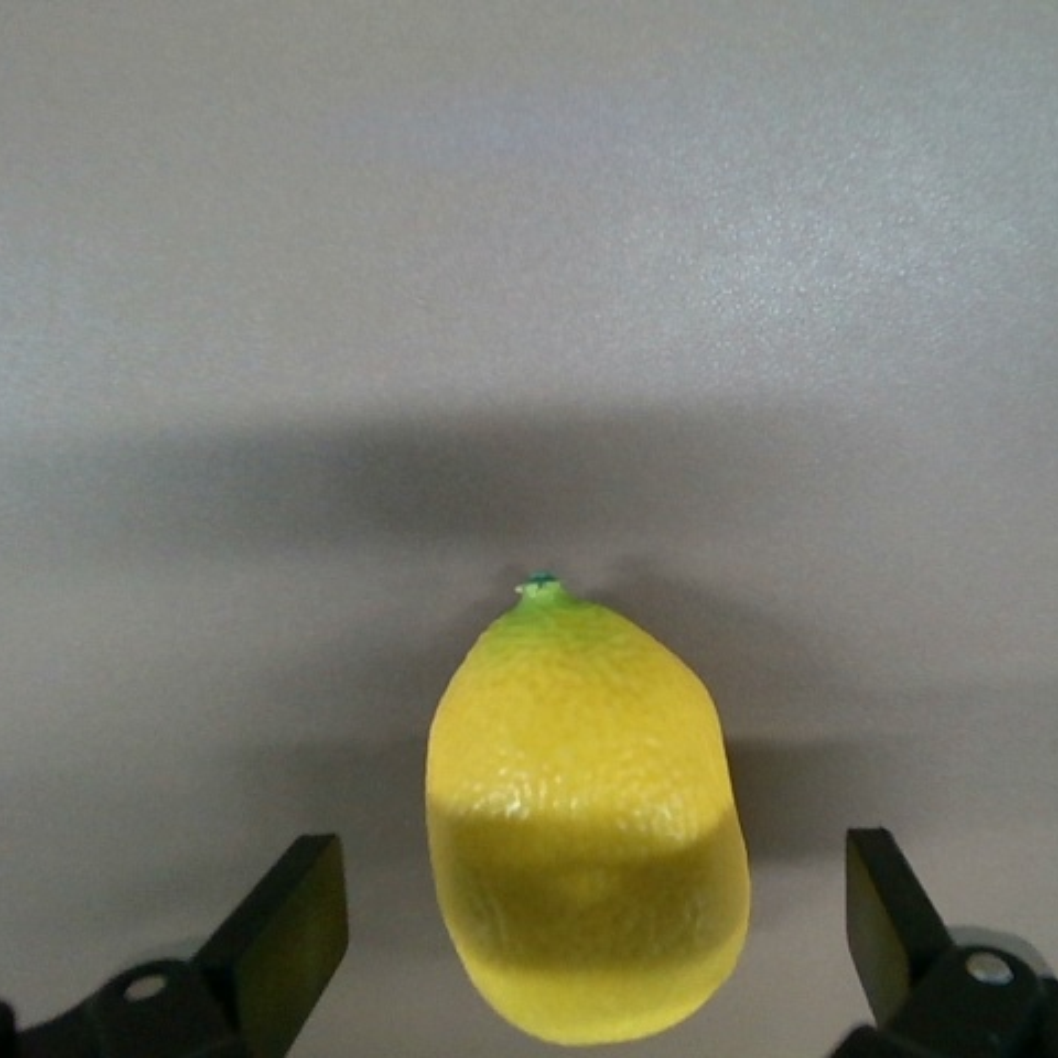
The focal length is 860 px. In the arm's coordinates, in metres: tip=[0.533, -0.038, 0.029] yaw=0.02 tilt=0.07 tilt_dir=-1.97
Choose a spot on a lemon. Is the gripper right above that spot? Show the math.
Lemon: pixel (587, 847)
Spot straight below the gripper: (597, 842)
Offset right in the picture ≈ 0.001 m
Offset up in the picture ≈ 0.012 m
Picture right, in the arm's axes = (cos(yaw), sin(yaw)) = (cos(0.02), sin(0.02)) = (1.000, 0.020)
Picture up, in the arm's axes = (-sin(yaw), cos(yaw)) = (-0.020, 1.000)
Move = offset right × picture right + offset up × picture up = 0.001 × (1.000, 0.020) + 0.012 × (-0.020, 1.000) = (0.001, 0.012) m
Target = tip + move = (0.533, -0.038) + (0.001, 0.012) = (0.534, -0.026) m
Distance to move = √(0.001² + 0.012²) = 0.012 m
Lined up (within 0.02 m)? 0.012 < 0.02, so yes
